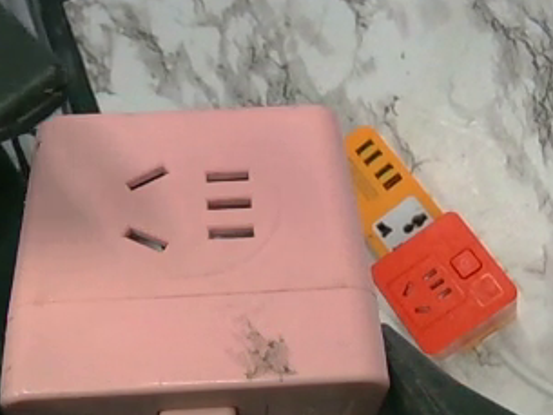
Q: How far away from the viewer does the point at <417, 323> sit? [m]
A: Approximately 0.383 m.
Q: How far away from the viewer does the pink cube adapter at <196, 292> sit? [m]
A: Approximately 0.111 m.
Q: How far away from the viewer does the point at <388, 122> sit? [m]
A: Approximately 0.516 m.
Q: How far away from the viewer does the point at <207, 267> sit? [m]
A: Approximately 0.114 m.
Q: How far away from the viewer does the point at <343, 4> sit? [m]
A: Approximately 0.554 m.
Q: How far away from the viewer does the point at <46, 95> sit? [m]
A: Approximately 0.094 m.
